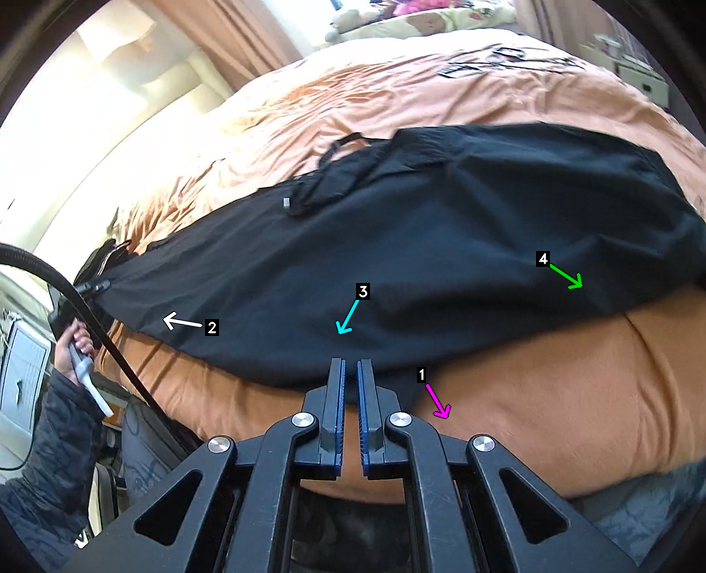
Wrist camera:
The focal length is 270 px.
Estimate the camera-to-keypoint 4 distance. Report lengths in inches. In this image, the depth of keypoint 4 is roughly 5.9 in.
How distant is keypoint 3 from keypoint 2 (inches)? A string stretched from keypoint 2 to keypoint 3 would measure 11.0 in.
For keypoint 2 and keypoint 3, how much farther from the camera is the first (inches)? The front-to-back separation from keypoint 3 back to keypoint 2 is 4.3 in.
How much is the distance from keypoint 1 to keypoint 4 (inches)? Measured point to point, keypoint 1 and keypoint 4 are 5.3 in apart.
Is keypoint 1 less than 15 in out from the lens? Yep
